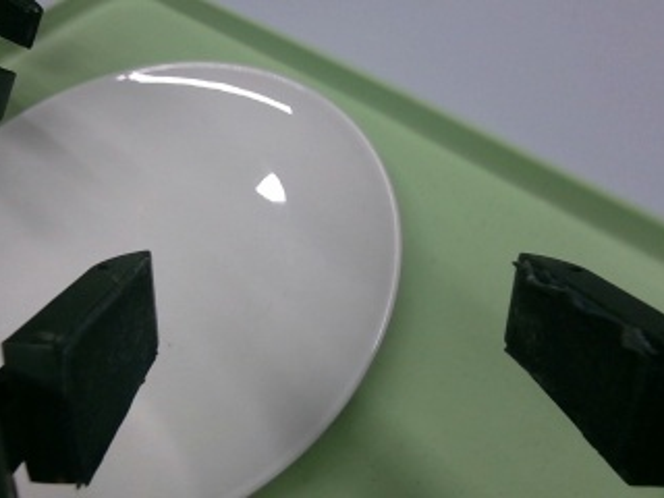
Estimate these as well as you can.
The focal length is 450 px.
<question>Check which of the point at 492,73 and the point at 268,223 is farther from the camera.</question>
<answer>the point at 492,73</answer>
<question>Check which of the point at 227,115 and the point at 127,426 is farther from the camera.</question>
<answer>the point at 227,115</answer>
<question>Check which of the point at 357,250 and the point at 640,428 is farther from the camera.</question>
<answer>the point at 357,250</answer>
<question>Give me the range from the camera to the point at 181,310. Measure in cm. Roughly is fine.</question>
<answer>about 17 centimetres</answer>
